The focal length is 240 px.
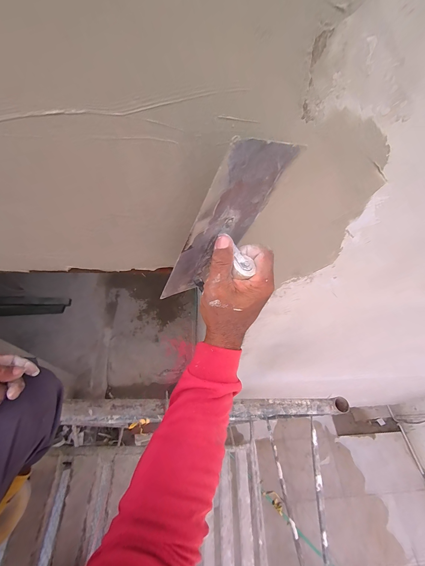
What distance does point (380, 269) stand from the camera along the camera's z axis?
18.85 inches

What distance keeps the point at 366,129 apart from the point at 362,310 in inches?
21.02

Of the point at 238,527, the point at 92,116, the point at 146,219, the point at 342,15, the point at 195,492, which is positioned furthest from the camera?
the point at 238,527

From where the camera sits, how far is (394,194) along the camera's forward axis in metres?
0.32

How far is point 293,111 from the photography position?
228 mm

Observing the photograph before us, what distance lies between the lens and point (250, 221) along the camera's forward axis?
0.995ft

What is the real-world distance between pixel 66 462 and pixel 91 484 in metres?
0.08

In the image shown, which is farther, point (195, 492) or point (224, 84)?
point (195, 492)

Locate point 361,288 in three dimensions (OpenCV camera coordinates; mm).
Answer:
(336, 13, 539)

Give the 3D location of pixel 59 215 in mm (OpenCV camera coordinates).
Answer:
(-197, -87, 305)

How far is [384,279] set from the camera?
0.51 meters

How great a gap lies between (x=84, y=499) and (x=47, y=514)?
83 mm

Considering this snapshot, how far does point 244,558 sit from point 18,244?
1.62 m

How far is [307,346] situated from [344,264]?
54.4cm

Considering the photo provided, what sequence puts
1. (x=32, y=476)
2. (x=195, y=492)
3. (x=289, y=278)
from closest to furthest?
(x=195, y=492) < (x=289, y=278) < (x=32, y=476)

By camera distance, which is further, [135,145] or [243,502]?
[243,502]

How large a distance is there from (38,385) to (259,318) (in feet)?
1.61

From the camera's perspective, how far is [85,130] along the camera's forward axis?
22.8 centimetres

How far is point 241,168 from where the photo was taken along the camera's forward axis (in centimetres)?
21.4

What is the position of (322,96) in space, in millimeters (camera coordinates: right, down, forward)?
(100, -169, 220)

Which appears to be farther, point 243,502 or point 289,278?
point 243,502

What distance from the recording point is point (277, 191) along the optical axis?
29.5 centimetres

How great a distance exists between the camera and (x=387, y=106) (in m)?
0.23
